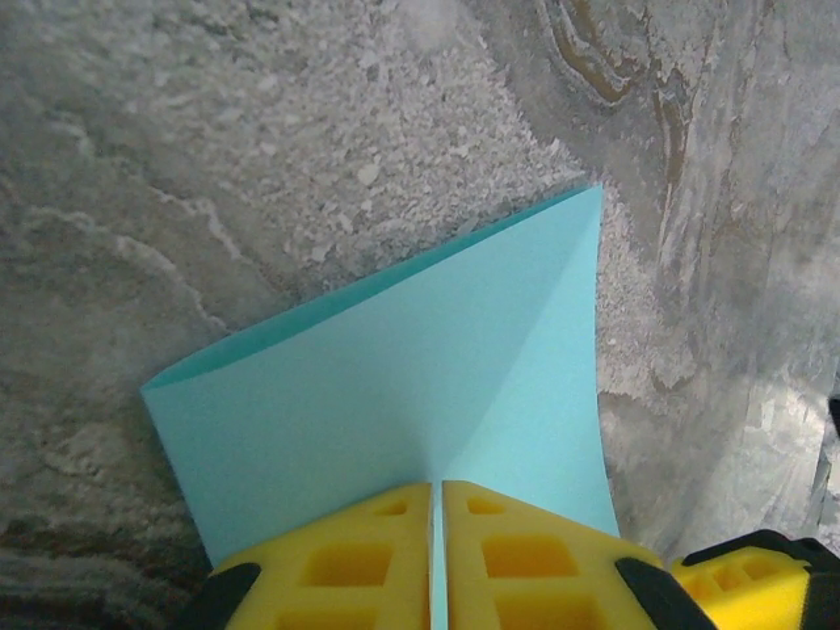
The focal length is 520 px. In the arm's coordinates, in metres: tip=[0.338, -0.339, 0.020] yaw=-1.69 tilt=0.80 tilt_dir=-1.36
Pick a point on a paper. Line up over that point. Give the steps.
Paper: at (395, 381)
Spot straight below the gripper: (421, 502)
Gap right in the image ~ -0.006 m
Gap up in the image ~ 0.025 m
Image right, in the arm's axes = (cos(yaw), sin(yaw)) = (cos(-1.69), sin(-1.69)) = (-0.119, -0.993)
Image up, in the arm's axes = (-sin(yaw), cos(yaw)) = (0.993, -0.119)
Move = gap right * image right + gap up * image up = -0.006 * (-0.119, -0.993) + 0.025 * (0.993, -0.119) = (0.026, 0.003) m
New position = tip + move = (0.338, -0.339) + (0.026, 0.003) = (0.364, -0.336) m
Distance to move = sqrt(0.026**2 + 0.003**2) = 0.026 m
Lined up before moving (within 0.02 m)? 0.026 >= 0.02, so no
